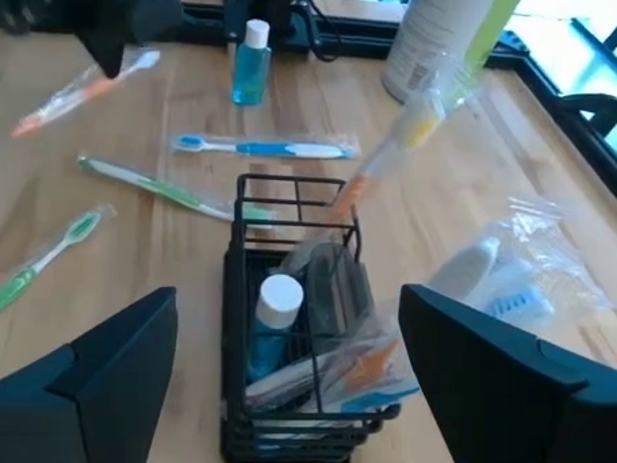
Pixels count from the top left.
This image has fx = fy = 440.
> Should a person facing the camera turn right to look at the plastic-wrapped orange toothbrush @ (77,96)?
yes
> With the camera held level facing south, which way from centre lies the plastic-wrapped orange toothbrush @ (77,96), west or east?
east
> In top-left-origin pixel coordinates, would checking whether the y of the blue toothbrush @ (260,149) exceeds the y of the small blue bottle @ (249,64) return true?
yes
